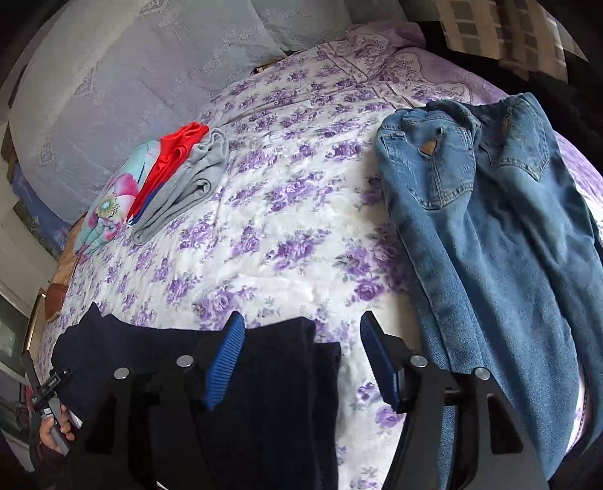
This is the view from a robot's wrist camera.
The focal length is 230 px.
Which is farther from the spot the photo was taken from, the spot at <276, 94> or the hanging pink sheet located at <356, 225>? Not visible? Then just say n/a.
n/a

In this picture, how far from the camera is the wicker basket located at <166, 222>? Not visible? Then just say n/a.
n/a

How far does the navy pants located at <279, 362> lie from the point of view of this shot? Not visible? Then just say n/a.
15.3 cm

